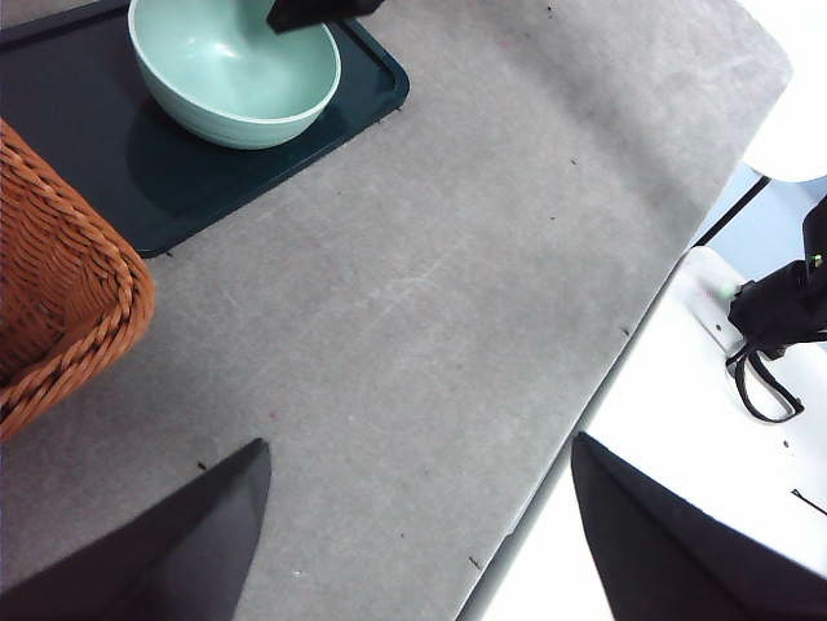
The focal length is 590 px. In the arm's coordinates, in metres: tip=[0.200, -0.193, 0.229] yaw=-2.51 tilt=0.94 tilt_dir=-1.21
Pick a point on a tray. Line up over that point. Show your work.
Tray: at (194, 181)
Going straight down, the gripper lands at: (284, 572)
Error right in the picture ≈ -0.082 m
Error up in the picture ≈ 0.213 m
Picture right, in the arm's axes = (cos(yaw), sin(yaw)) = (cos(-2.51), sin(-2.51)) = (-0.807, -0.590)
Picture up, in the arm's axes = (-sin(yaw), cos(yaw)) = (0.590, -0.807)
Move = error right × picture right + error up × picture up = -0.082 × (-0.807, -0.590) + 0.213 × (0.590, -0.807) = (0.192, -0.124) m
Goal = tip + move = (0.200, -0.193) + (0.192, -0.124) = (0.392, -0.317) m
Length of the move = √(0.192² + (-0.124)²) = 0.229 m
Lined up before the move (within 0.02 m)? 0.229 ≥ 0.02, so no
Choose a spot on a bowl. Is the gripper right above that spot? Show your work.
Bowl: at (234, 71)
Going straight down, the gripper lands at: (284, 572)
Error right in the picture ≈ -0.074 m
Error up in the picture ≈ 0.308 m
Picture right, in the arm's axes = (cos(yaw), sin(yaw)) = (cos(-2.51), sin(-2.51)) = (-0.807, -0.590)
Picture up, in the arm's axes = (-sin(yaw), cos(yaw)) = (0.590, -0.807)
Move = error right × picture right + error up × picture up = -0.074 × (-0.807, -0.590) + 0.308 × (0.590, -0.807) = (0.241, -0.205) m
Goal = tip + move = (0.200, -0.193) + (0.241, -0.205) = (0.441, -0.398) m
Length of the move = √(0.241² + (-0.205)²) = 0.316 m
Lined up (within 0.02 m)? 0.316 ≥ 0.02, so no
